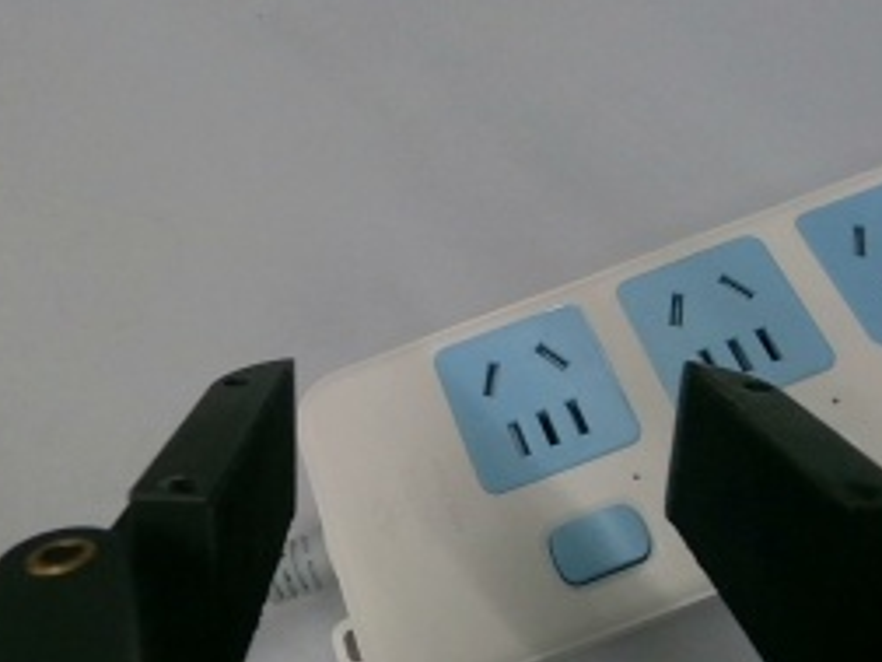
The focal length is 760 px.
How long is the small rounded blue switch at [603, 551] physically? -> 1.9 cm
What's the actual width across the small rounded blue switch at [603, 551]? -> 1.2 cm
distance from the strip at [404, 502] to the small rounded blue switch at [603, 551]? -> 4.0 cm
What's the z-distance of the small rounded blue switch at [603, 551] from the camera? -> 14.4 cm
